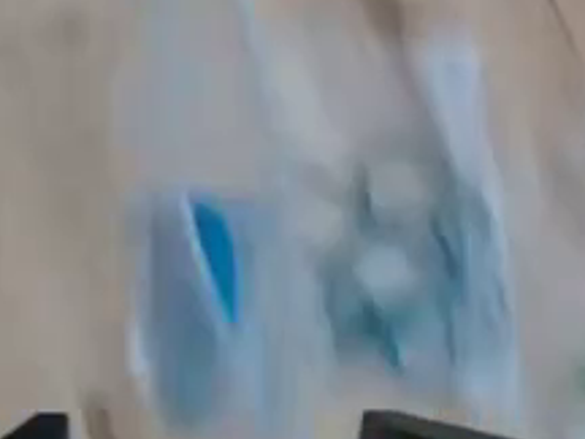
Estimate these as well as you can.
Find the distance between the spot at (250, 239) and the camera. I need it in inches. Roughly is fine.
14 inches or so.

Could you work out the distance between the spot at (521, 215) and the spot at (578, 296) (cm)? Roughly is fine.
It's about 4 centimeters.

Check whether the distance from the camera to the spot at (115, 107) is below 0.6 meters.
yes

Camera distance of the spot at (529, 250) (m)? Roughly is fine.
The spot at (529, 250) sits about 0.39 meters away.

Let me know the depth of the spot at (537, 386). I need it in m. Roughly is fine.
Looks like 0.38 meters.

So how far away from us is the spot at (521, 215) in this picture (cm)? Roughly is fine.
The camera is 40 centimeters from the spot at (521, 215).

